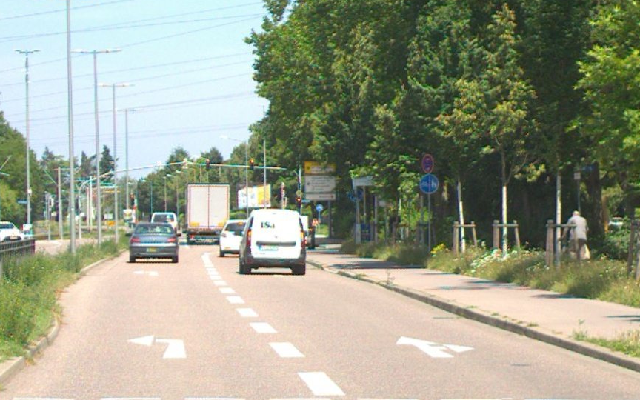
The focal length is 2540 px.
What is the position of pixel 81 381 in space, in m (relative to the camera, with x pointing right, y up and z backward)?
(-2.16, -1.63, -22.89)

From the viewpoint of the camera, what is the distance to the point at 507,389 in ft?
73.3

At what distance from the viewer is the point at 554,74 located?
173 feet

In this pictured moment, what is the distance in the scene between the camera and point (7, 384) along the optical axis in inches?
842

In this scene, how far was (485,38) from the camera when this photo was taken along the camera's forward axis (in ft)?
231

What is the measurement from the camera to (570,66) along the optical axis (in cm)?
5235

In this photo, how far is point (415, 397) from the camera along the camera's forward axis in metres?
21.2

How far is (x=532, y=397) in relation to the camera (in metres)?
21.3

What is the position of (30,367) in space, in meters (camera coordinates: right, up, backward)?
(-2.69, -1.54, -23.49)

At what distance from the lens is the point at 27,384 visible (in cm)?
2239

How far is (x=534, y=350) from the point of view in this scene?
95.2 ft
